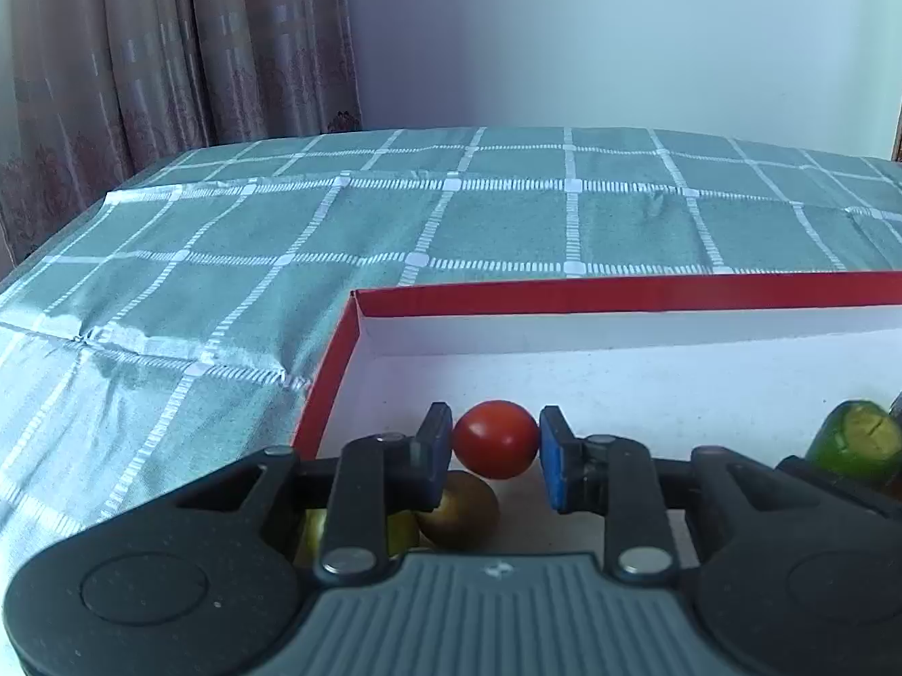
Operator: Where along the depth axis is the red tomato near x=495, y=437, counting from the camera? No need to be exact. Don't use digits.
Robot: fourteen centimetres
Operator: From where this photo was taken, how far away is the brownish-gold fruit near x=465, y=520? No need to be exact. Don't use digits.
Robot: thirteen centimetres
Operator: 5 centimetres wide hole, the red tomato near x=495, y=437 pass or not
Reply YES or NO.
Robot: YES
